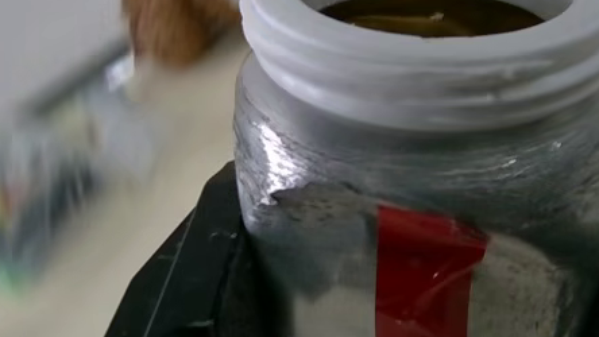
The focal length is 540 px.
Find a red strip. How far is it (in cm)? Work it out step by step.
Pixel: (428, 334)
Edge pixels: (375, 324), (467, 326)
Apparent size = sqrt((467 - 375)^2 + (326 - 324)^2) = 92 px
True size: about 1.1 cm
Distance = focal length * true size / apparent size = 540 * 1.1 / 92 = 6.5 cm
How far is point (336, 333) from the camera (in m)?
0.066
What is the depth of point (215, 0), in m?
0.376
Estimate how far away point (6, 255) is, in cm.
30.5
